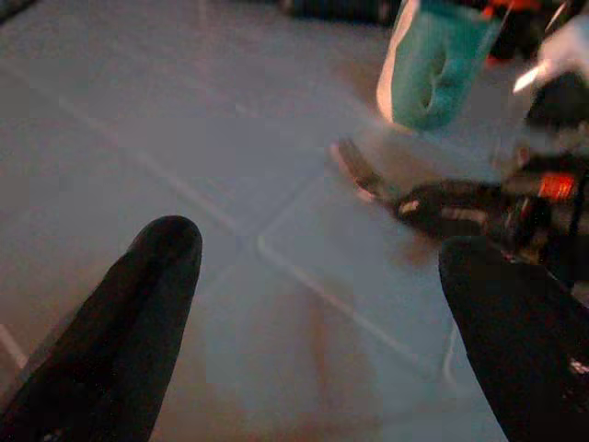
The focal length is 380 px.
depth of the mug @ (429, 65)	27.8 centimeters
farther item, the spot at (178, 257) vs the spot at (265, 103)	The spot at (265, 103)
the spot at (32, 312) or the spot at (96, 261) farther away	The spot at (96, 261)
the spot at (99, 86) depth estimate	29.8 centimeters
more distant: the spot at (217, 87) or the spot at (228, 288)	The spot at (217, 87)
